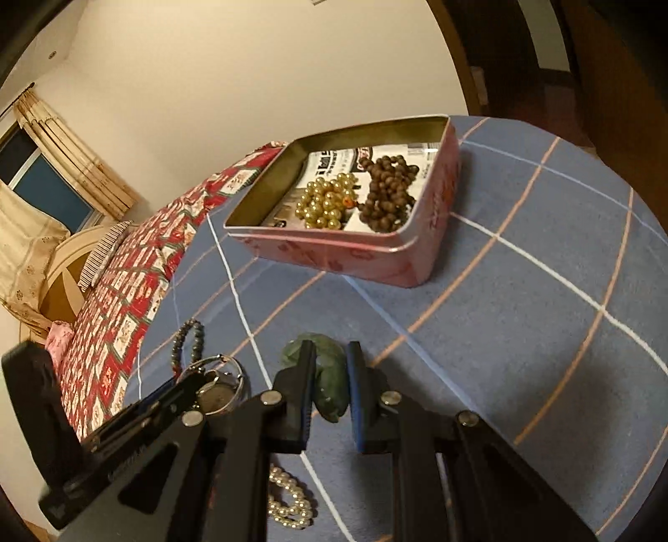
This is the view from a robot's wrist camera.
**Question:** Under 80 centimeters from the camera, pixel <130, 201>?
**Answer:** No.

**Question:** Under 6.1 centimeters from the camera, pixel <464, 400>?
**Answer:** No.

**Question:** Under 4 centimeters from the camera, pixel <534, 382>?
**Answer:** No.

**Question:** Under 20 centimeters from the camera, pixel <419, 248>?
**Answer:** Yes.

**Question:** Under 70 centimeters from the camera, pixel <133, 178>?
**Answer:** No.

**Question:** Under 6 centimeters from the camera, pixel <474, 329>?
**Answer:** No.

